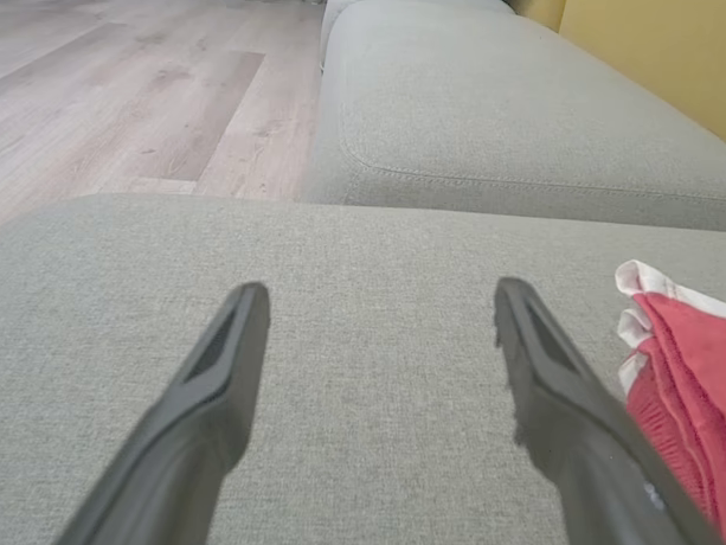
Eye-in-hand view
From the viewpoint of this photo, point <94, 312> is 31 cm away.
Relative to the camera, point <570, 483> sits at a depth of 8 cm.
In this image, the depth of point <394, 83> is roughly 79 cm.
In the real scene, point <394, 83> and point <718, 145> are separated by 44 cm, point to point.
